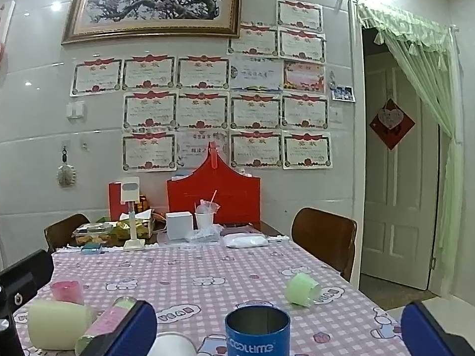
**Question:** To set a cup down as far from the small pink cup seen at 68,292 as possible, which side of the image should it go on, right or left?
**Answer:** right

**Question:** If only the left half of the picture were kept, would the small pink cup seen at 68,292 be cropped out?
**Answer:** no

